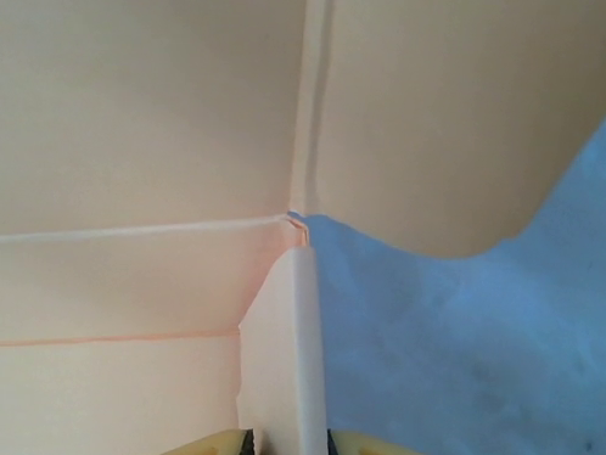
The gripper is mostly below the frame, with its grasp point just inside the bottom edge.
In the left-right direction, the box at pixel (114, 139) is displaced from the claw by 2.7 cm left.
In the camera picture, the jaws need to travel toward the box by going up.
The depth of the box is 7.4 cm.
